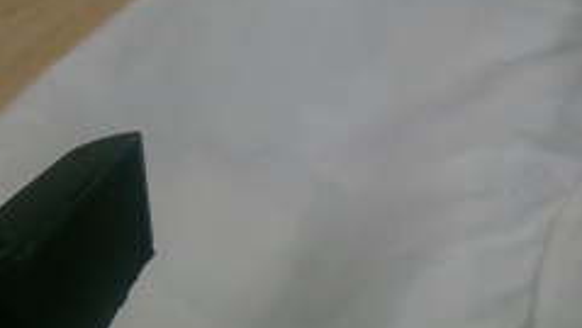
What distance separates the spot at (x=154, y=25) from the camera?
8.9 inches
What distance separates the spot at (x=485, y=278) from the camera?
6.9 inches
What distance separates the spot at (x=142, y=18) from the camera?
8.9 inches
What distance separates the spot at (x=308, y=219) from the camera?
7.4 inches
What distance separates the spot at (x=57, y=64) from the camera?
8.7 inches
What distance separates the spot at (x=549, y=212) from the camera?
7.2 inches
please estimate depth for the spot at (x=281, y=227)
7.4 inches
